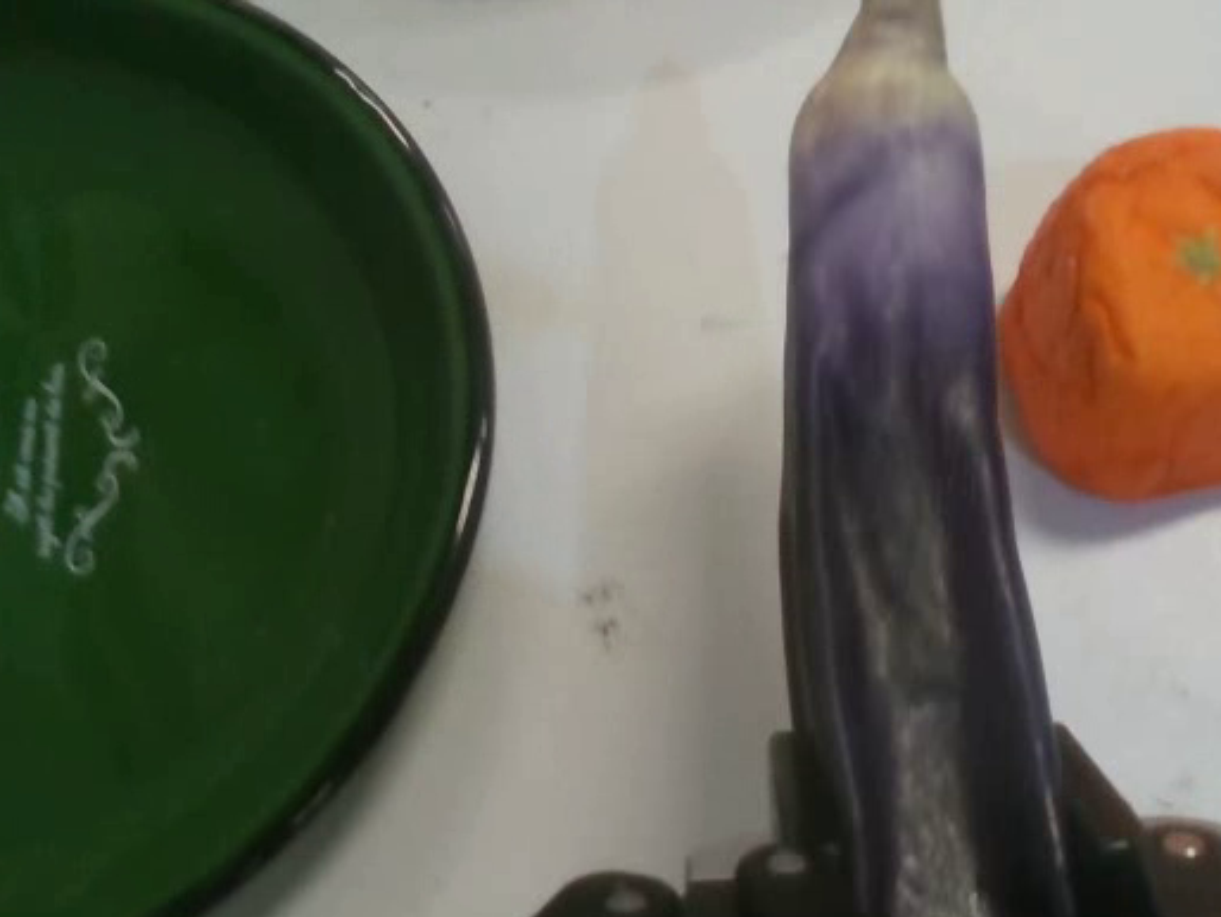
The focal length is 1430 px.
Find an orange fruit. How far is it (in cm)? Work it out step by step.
Position in the image: (1177, 310)
Edge pixels: (1172, 129), (1172, 500)
Size in pixels = 500 - 129 = 371 px
Actual size ≈ 7.0 cm
Depth = focal length * actual size / size in pixels = 1430 * 7.0 / 371 = 27.0 cm
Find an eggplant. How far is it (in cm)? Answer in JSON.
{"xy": [913, 571], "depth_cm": 17.6}
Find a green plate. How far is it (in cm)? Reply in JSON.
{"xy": [262, 785], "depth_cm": 25.6}
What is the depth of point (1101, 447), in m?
0.272
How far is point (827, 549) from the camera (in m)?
0.180
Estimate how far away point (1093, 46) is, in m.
0.327
